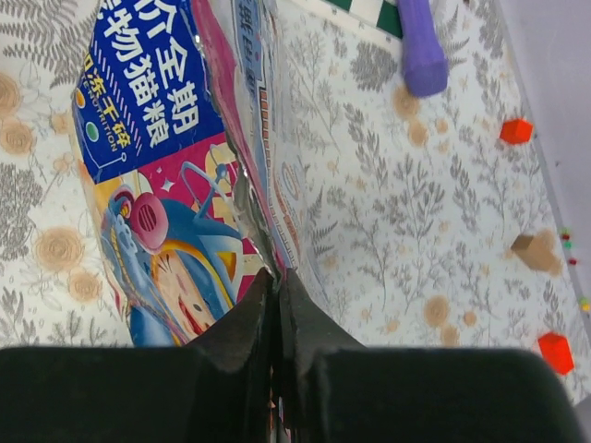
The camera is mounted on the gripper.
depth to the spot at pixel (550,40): 20.4 in
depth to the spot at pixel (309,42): 17.5 in
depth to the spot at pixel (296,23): 17.2 in
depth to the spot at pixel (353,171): 18.3 in
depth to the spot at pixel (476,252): 20.9 in
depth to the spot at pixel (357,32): 18.2 in
